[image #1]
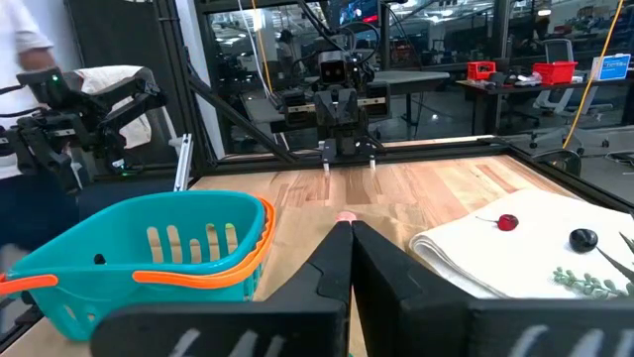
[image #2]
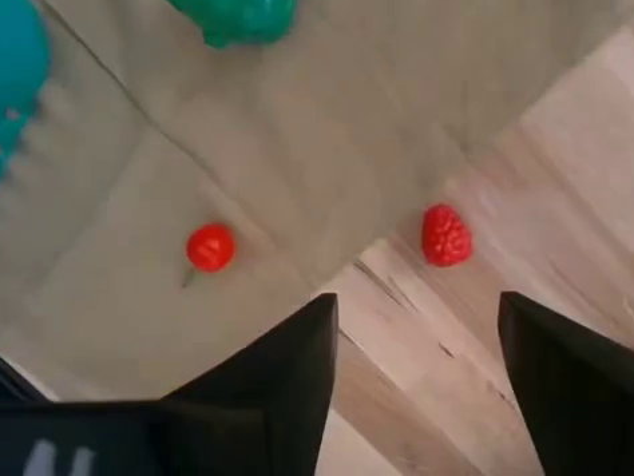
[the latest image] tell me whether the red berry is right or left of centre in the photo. right
